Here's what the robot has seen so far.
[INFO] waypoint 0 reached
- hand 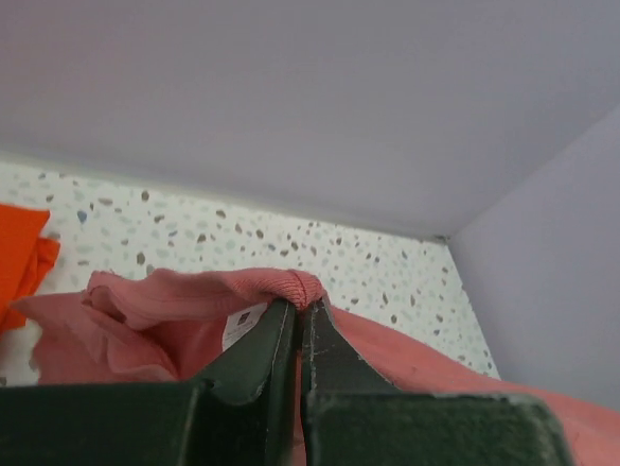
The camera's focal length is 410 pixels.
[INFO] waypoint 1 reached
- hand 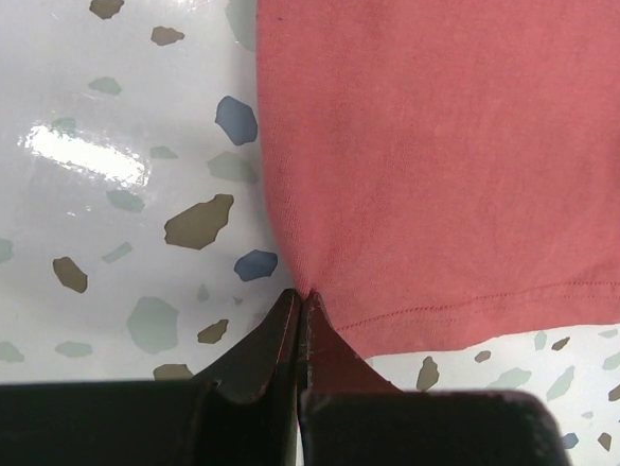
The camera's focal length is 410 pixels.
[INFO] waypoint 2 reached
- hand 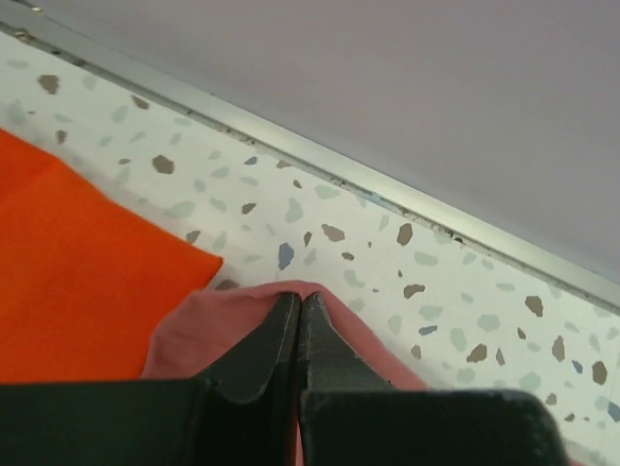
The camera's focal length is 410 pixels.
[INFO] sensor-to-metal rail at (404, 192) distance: 35.9 cm
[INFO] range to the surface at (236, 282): 32.3 cm
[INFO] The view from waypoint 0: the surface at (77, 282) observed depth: 55.3 cm
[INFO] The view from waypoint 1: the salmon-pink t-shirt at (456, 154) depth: 15.0 cm
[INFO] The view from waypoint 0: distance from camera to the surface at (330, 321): 11.1 cm
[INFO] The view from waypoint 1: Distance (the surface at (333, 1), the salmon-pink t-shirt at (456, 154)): 6.7 cm
